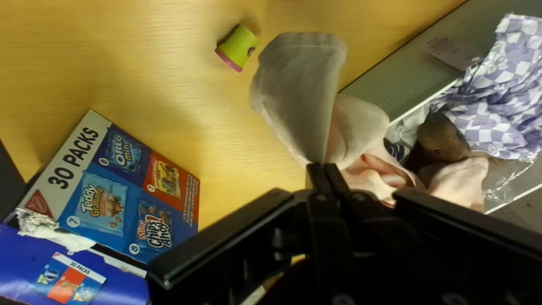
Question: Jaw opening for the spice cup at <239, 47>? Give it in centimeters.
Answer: 5.9

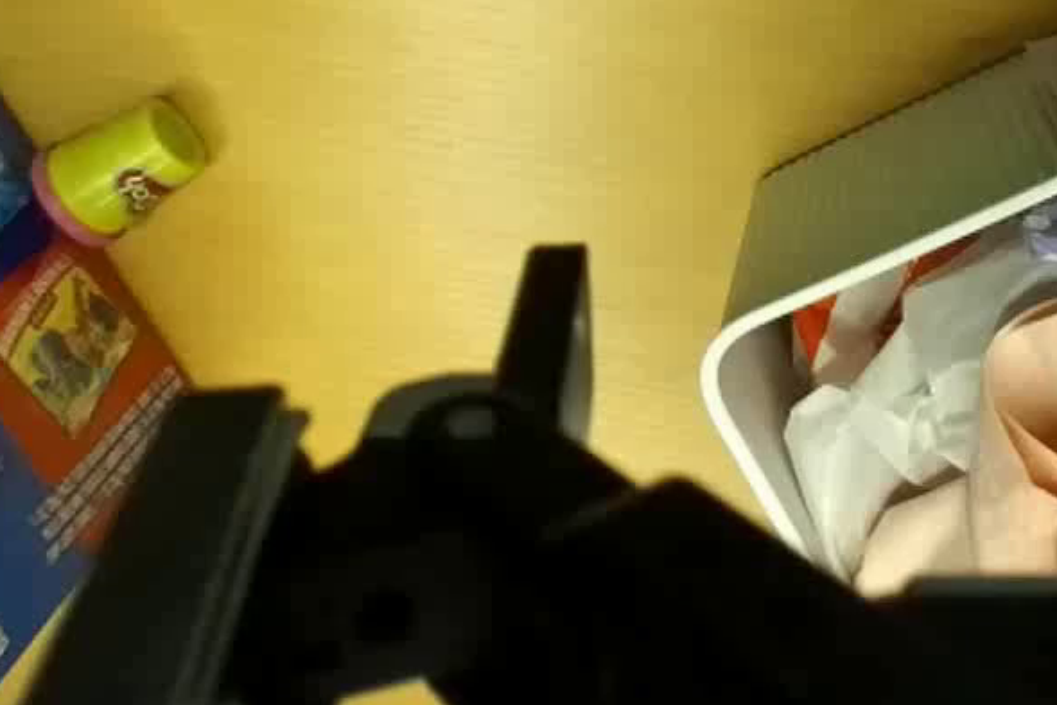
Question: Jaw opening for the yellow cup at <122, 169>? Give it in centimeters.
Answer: 4.5

